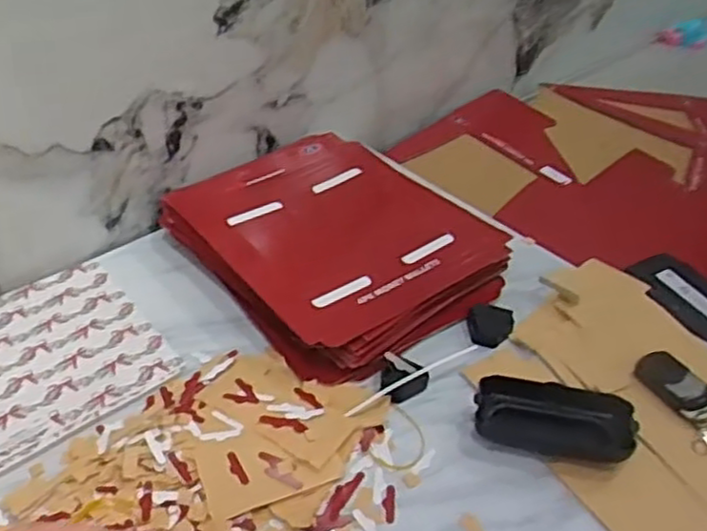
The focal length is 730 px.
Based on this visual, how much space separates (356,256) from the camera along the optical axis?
0.655 meters

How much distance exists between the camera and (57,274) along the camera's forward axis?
2.170 ft

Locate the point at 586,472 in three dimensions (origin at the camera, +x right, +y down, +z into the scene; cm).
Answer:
(16.4, 14.5, 52.3)

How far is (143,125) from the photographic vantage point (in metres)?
0.673

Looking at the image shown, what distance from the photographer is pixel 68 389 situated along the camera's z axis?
22.19 inches

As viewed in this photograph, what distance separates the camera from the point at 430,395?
578 millimetres

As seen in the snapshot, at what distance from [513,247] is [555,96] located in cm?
44.3

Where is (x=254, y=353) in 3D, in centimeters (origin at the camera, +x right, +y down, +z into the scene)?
(-8.2, 7.3, 61.0)

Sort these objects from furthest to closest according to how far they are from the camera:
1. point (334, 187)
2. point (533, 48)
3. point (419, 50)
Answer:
point (533, 48) > point (419, 50) > point (334, 187)

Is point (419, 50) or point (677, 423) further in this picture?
point (419, 50)

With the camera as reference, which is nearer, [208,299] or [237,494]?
[237,494]

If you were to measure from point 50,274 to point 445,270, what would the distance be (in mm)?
359

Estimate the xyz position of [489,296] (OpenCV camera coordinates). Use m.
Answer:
(0.124, 0.028, 0.675)

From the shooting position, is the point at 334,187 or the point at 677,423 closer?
the point at 677,423

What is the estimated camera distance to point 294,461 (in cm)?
51.2

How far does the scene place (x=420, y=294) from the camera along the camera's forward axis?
634 millimetres

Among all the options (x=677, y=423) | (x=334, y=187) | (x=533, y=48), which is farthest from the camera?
(x=533, y=48)

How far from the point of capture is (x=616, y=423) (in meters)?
0.522

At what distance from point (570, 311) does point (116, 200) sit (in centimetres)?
43.1

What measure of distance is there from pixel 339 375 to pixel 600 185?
0.604 m

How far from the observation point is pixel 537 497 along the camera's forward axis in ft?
1.621

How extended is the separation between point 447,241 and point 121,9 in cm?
34.6

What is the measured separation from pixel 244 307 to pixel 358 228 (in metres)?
0.133
